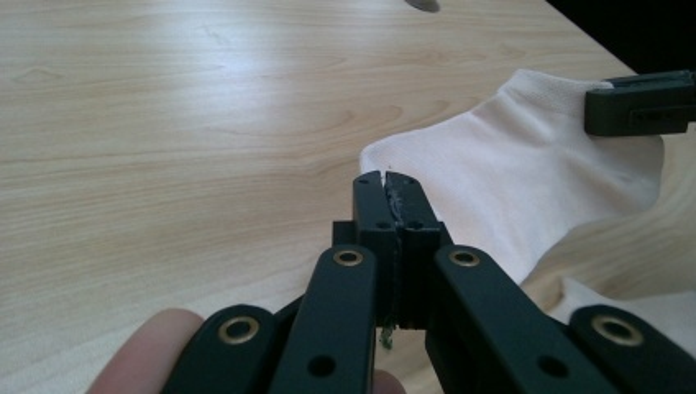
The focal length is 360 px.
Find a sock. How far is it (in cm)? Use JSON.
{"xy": [509, 164], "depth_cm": 17.7}
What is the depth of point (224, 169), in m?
0.194
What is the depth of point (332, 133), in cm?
23.3
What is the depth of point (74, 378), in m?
0.125
